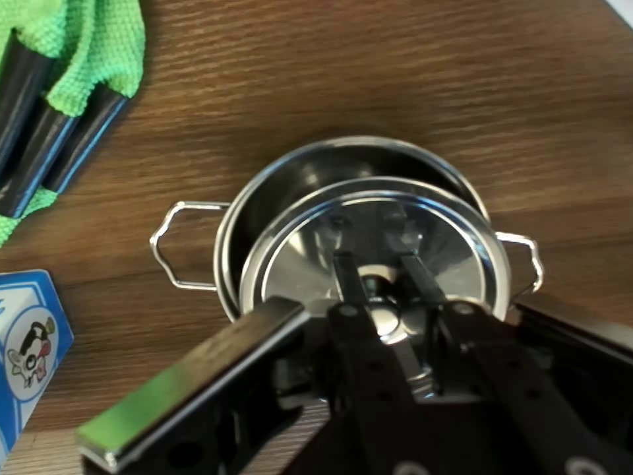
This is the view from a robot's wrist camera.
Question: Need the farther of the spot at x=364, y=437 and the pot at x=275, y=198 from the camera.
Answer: The pot at x=275, y=198

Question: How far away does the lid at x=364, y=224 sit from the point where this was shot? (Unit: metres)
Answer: 0.165 m

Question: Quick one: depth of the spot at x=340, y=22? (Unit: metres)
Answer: 0.166 m

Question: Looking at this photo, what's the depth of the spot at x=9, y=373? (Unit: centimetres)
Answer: 17.2 cm

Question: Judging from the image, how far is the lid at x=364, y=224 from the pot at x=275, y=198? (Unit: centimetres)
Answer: 3.3 cm

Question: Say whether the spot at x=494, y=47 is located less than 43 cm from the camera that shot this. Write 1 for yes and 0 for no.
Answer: 1

